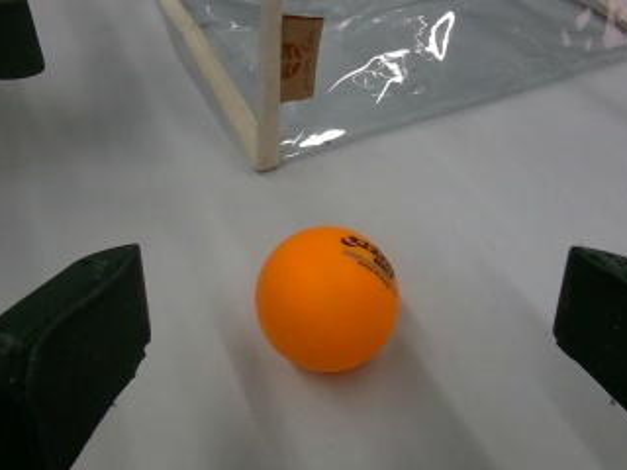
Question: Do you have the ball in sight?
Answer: Yep.

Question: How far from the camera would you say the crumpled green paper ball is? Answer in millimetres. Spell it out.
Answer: No crumpled green paper ball in this image.

